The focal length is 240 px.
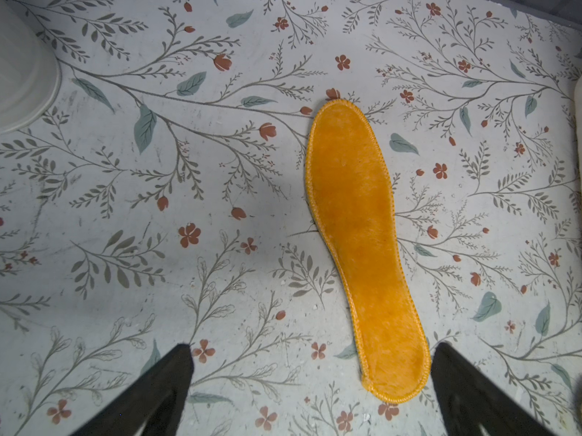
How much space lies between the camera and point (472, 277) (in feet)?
0.699

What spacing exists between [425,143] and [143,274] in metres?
0.271

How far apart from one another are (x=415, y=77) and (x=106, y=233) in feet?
1.035

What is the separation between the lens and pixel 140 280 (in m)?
0.187

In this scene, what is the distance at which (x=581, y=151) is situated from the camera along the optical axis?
0.807ft

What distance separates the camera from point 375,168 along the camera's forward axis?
0.220 m

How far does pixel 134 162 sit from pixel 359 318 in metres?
0.212

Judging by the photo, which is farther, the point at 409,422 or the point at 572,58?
the point at 572,58

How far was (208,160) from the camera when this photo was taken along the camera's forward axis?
21.1 centimetres

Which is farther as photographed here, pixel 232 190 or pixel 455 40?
pixel 455 40

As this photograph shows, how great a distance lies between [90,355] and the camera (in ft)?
0.572

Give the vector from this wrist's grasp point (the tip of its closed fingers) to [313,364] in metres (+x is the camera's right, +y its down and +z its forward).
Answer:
(0.010, 0.054, 0.091)

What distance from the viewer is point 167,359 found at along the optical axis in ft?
0.284

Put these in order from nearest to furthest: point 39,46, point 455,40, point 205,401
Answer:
point 205,401
point 39,46
point 455,40

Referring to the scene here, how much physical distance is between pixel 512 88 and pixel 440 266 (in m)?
0.231

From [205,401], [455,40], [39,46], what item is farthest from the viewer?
[455,40]

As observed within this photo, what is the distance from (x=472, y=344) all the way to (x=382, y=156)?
17.4 centimetres

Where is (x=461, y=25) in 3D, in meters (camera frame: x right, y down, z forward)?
(0.206, -0.217, 0.278)

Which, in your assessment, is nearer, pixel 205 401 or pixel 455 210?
pixel 205 401

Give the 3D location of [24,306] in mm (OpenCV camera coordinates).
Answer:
(-174, 54, 177)

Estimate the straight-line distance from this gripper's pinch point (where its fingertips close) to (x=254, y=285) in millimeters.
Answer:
105

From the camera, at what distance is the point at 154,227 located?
0.196 meters

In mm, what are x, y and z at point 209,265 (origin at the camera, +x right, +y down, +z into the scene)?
(-61, 34, 194)

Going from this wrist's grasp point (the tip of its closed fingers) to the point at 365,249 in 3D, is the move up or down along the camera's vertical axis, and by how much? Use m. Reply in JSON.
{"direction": "up", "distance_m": 0.025}

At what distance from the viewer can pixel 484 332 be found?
0.666 feet

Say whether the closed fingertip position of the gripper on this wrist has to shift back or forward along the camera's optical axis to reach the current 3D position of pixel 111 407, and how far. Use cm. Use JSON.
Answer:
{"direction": "back", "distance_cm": 2.6}

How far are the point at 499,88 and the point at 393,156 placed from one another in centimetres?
16.8
